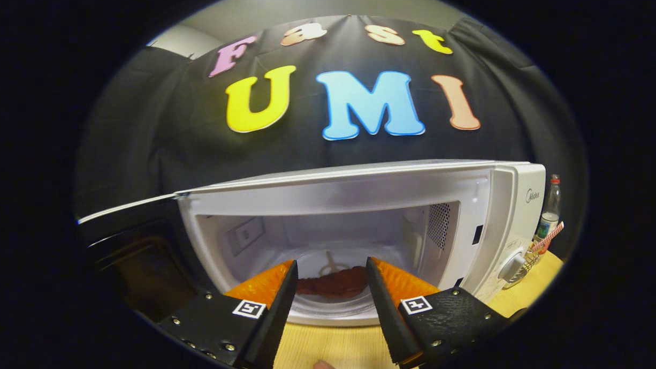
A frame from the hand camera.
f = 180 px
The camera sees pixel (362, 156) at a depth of 20.1 inches.
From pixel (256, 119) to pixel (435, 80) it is 27.3 inches.
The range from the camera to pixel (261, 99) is 21.3 inches.
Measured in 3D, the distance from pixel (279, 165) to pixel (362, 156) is 10.3 inches.
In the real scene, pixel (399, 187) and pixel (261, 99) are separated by 24.9 inches, point to point.
